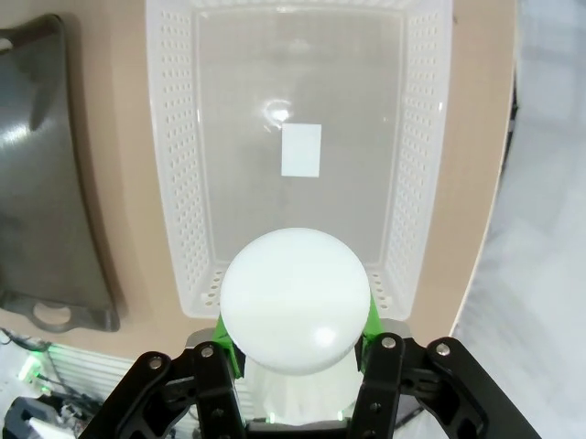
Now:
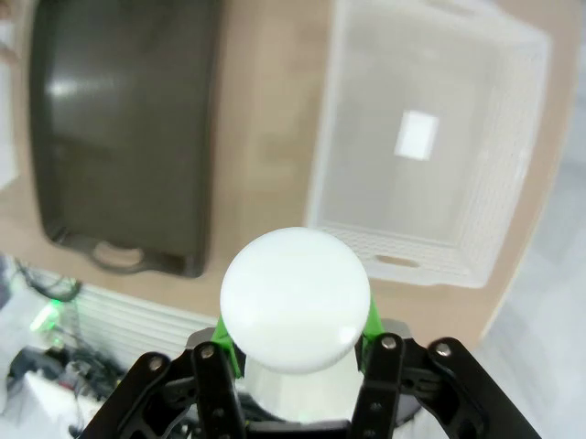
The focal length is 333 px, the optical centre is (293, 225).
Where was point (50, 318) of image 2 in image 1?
[34, 368]
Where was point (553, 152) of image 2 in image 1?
[496, 132]
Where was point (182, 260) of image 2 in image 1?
[104, 315]
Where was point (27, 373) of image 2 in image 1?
[29, 419]
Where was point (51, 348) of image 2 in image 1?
[42, 396]
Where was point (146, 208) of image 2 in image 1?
[61, 270]
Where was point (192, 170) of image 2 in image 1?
[84, 230]
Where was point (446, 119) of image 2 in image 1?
[334, 122]
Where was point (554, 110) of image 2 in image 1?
[488, 77]
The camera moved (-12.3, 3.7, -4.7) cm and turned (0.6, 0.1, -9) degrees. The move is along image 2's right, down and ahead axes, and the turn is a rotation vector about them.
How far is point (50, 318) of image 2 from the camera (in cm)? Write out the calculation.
In image 1: (34, 368)
Lens distortion: too large to triangulate
Depth ≈ 69.1 cm
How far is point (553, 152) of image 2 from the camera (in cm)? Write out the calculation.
In image 1: (496, 132)
Lens distortion: too large to triangulate
Depth ≈ 33.3 cm
